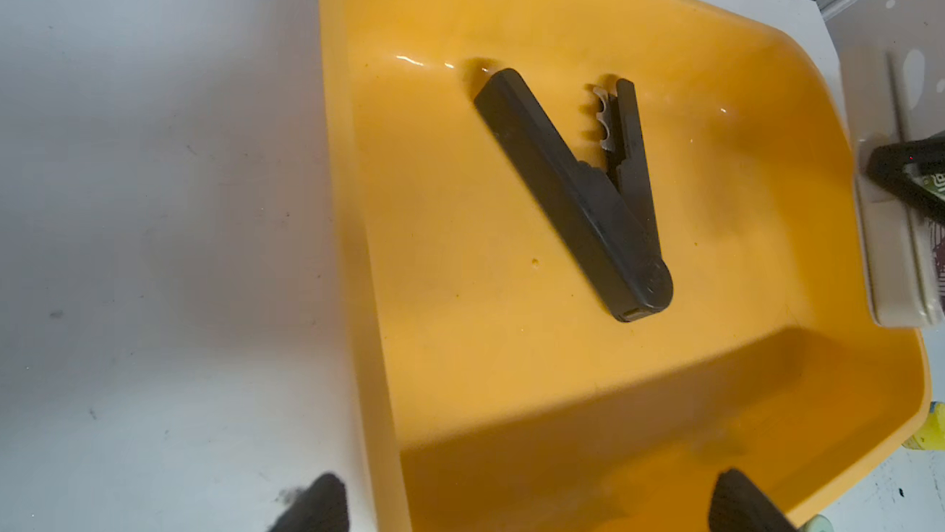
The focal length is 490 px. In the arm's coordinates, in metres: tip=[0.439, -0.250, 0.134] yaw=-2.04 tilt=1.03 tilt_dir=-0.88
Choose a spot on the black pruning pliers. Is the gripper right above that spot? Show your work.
Black pruning pliers: pixel (600, 209)
Going straight down, the gripper lands at: (362, 477)
Offset right in the image ~ 0.095 m
Offset up in the image ~ 0.113 m
Image right, in the arm's axes = (cos(yaw), sin(yaw)) = (cos(-2.04), sin(-2.04)) = (-0.452, -0.892)
Image up, in the arm's axes = (-sin(yaw), cos(yaw)) = (0.892, -0.452)
Move = offset right * image right + offset up * image up = 0.095 * (-0.452, -0.892) + 0.113 * (0.892, -0.452) = (0.058, -0.136) m
New position = tip + move = (0.439, -0.250) + (0.058, -0.136) = (0.497, -0.386) m
Distance to move = sqrt(0.058**2 + (-0.136)**2) = 0.148 m
Lined up (within 0.02 m)? 0.148 >= 0.02, so no
